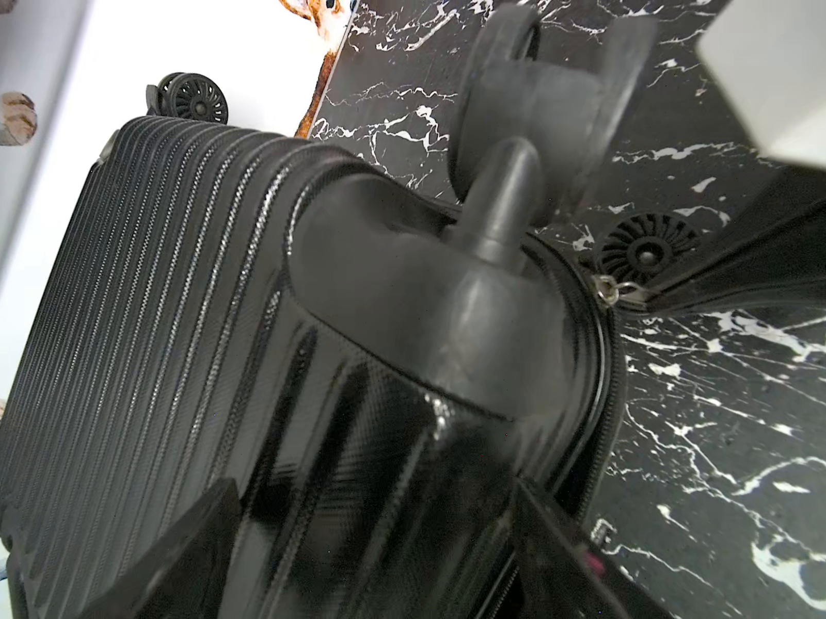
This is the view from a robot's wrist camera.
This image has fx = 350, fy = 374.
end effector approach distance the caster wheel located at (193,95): 36.8 centimeters
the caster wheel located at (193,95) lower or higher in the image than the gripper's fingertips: higher
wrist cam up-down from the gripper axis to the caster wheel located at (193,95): 10.6 centimeters up
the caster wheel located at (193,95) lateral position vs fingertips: 19.9 centimeters left
